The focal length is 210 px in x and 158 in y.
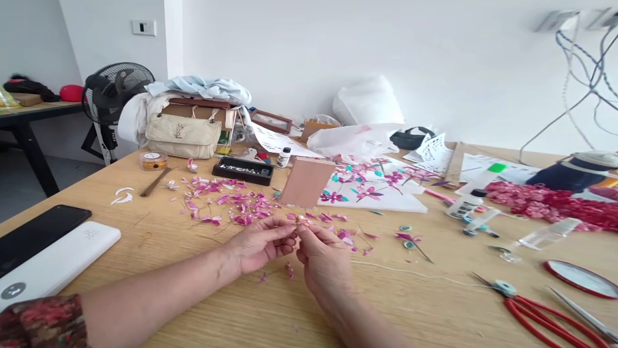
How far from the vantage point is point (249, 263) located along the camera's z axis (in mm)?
281

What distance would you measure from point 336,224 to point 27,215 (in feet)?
1.944

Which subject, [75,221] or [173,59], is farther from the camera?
[173,59]

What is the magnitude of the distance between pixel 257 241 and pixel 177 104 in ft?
2.010

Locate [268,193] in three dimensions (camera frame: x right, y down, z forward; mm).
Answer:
(-97, 65, 514)

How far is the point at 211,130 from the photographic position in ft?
1.805

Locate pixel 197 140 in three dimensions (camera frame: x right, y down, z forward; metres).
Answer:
(-0.310, -0.126, 0.532)

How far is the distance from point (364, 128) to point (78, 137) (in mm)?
2220

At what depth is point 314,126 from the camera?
91.4 centimetres

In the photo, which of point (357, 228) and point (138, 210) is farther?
point (357, 228)

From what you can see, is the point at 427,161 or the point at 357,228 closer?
the point at 357,228

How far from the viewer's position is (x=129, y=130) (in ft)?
1.773

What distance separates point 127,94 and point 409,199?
1171mm

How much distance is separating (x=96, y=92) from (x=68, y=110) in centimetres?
42.4

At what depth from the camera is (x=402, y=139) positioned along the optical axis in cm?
121.3

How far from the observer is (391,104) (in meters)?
1.179

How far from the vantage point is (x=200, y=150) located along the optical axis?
0.558 metres

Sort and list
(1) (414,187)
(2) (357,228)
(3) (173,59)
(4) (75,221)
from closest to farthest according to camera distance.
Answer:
(4) (75,221)
(2) (357,228)
(1) (414,187)
(3) (173,59)

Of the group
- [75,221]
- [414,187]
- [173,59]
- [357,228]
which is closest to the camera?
[75,221]

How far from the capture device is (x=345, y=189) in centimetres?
57.2

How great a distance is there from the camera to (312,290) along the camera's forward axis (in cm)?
30.1

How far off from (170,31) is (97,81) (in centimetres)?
45.4

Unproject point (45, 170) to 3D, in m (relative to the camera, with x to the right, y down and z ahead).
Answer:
(-1.387, -0.006, 0.711)
